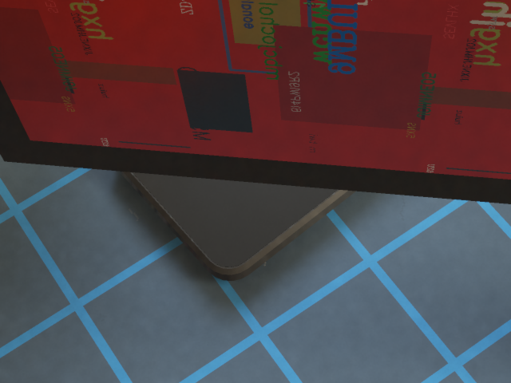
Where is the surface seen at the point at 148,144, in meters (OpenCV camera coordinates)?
(-0.022, -0.009, 0.210)

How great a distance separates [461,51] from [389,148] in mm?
34

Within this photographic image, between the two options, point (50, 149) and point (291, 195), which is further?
point (291, 195)

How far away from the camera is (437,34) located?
0.166 meters

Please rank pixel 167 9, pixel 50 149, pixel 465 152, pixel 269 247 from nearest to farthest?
pixel 167 9 → pixel 465 152 → pixel 50 149 → pixel 269 247

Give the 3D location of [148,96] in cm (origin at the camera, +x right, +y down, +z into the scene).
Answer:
(-2.0, -1.8, 19.4)

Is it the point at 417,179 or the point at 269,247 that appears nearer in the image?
the point at 417,179

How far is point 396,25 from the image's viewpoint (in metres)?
0.165

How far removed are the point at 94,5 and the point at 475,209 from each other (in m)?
0.215

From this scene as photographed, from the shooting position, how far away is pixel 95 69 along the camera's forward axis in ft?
0.617

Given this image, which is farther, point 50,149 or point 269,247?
point 269,247

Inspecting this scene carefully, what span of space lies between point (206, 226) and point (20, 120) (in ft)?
0.485

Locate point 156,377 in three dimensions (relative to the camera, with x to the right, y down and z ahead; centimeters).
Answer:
(-3.2, 6.0, 33.6)

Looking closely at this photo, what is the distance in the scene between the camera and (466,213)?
0.356m

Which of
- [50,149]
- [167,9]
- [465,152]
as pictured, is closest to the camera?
[167,9]

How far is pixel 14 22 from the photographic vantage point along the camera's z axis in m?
0.179

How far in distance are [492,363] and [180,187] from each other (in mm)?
120

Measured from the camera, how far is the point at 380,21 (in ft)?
0.542

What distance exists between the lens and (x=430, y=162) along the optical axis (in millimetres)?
201

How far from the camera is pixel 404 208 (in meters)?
0.359

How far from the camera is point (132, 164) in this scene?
0.219m

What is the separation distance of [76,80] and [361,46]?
0.055 metres

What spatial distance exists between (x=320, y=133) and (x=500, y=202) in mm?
43
